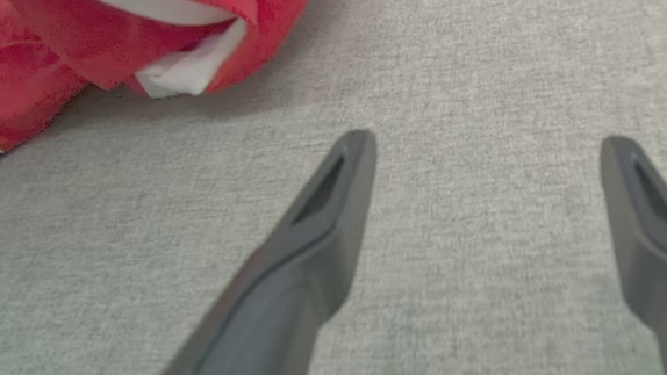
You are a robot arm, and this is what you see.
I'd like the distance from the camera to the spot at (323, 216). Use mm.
The spot at (323, 216) sits about 89 millimeters away.

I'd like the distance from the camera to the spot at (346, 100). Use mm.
The spot at (346, 100) sits about 198 millimeters away.

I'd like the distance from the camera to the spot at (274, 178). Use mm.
The spot at (274, 178) sits about 186 millimeters away.

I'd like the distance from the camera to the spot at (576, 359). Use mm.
The spot at (576, 359) sits about 116 millimeters away.

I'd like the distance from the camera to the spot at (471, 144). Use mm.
The spot at (471, 144) sits about 163 millimeters away.

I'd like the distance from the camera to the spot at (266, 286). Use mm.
The spot at (266, 286) sits about 80 millimeters away.

